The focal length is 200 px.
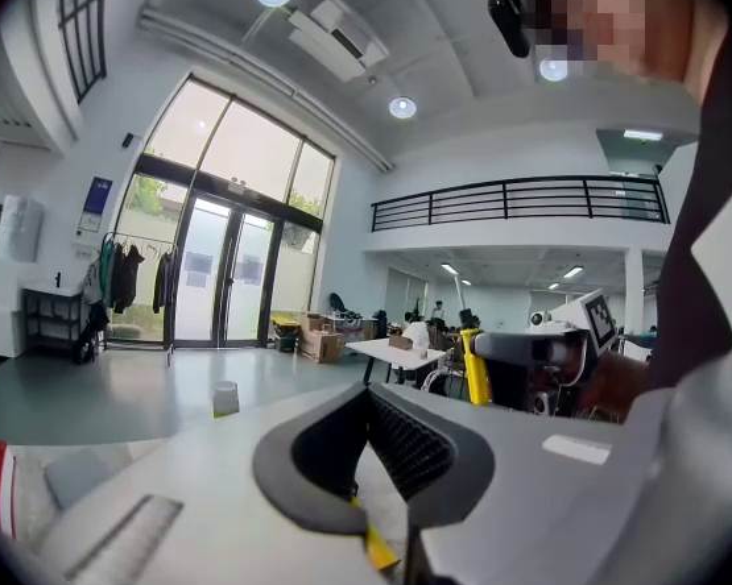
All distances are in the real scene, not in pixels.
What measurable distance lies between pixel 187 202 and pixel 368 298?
14.194 ft

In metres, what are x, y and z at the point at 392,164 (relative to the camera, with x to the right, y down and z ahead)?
(0.719, -3.481, 4.775)

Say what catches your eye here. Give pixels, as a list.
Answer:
- screwdriver (474, 368)

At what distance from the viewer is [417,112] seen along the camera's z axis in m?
3.628

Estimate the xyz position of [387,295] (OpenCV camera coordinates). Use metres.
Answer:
(0.638, 0.102, 5.988)

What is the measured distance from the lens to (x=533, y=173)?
269.0 centimetres

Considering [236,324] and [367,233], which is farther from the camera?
[367,233]

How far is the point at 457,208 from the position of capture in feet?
11.960

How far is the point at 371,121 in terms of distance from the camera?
4160 millimetres

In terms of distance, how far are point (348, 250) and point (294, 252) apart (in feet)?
4.206

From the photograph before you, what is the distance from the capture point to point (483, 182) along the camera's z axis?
128.91 inches

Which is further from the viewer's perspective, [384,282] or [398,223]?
[384,282]

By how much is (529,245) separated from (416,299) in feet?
14.728

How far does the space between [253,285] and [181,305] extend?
48.74 inches

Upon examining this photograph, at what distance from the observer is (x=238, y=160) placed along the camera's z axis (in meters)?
2.711

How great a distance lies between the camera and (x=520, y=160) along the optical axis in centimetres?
283.2

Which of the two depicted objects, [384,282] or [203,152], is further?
[384,282]

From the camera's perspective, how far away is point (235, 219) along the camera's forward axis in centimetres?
286.9
